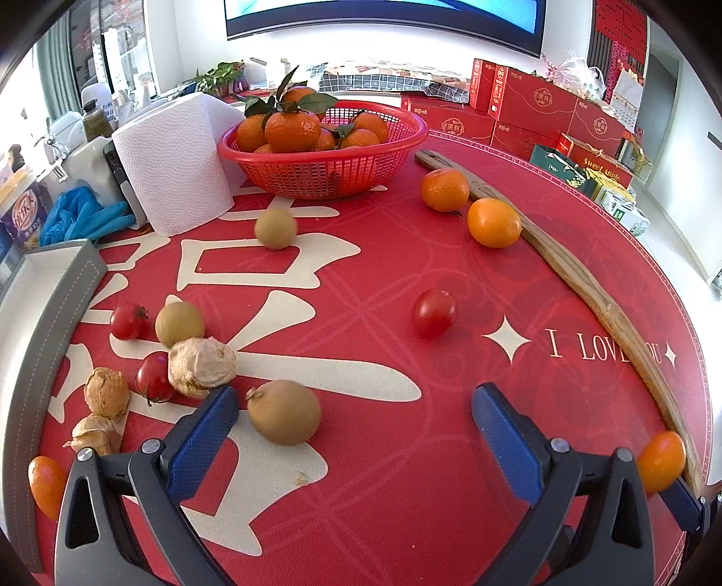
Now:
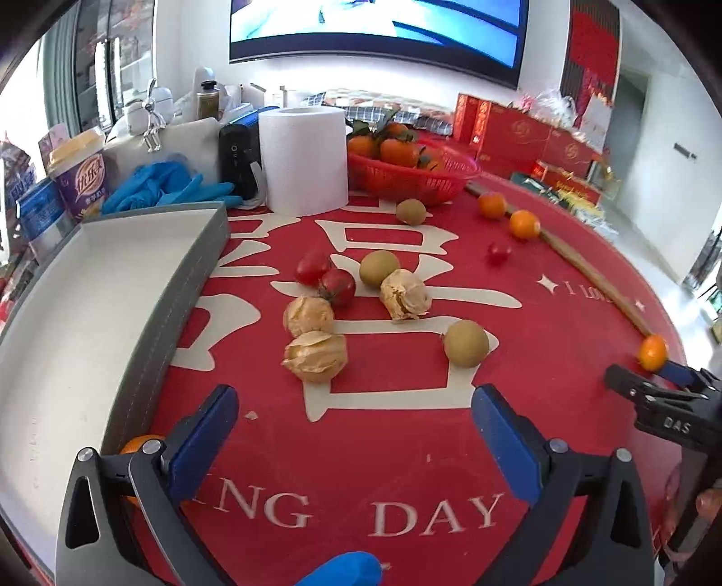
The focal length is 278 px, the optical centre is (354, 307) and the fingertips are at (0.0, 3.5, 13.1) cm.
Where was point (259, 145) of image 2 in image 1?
[122, 162]
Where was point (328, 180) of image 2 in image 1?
[191, 188]
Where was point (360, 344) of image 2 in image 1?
[143, 432]
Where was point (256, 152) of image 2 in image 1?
[123, 170]
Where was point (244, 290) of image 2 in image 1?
[94, 341]
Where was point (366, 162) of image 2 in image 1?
[236, 156]
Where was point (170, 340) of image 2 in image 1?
[40, 392]
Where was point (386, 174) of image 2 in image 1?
[259, 167]
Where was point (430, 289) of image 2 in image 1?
[252, 359]
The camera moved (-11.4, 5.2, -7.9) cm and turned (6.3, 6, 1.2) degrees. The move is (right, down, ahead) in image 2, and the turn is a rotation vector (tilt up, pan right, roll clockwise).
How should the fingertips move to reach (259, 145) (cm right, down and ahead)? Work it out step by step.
Same point in image 1: (122, 162)
Lens distortion: too large to triangulate
Depth by eye ≈ 23.2 cm
Right of the camera ≈ -9.5 cm
Down from the camera ≈ -16.3 cm
Offset = (right, down, depth) − fingertips = (-9.5, -16.3, 23.2) − (0.0, 3.5, 13.1) = (-9.5, -19.8, 10.1) cm
Between the fingers? no
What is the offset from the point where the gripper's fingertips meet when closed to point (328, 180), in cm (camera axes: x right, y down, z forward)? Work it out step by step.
Same point in image 1: (191, 188)
Lens distortion: too large to triangulate
Depth by eye ≈ 24.0 cm
Right of the camera ≈ -2.4 cm
Down from the camera ≈ -12.0 cm
Offset = (right, down, depth) − fingertips = (-2.4, -12.0, 24.0) − (0.0, 3.5, 13.1) = (-2.4, -15.5, 10.9) cm
Between the fingers? no
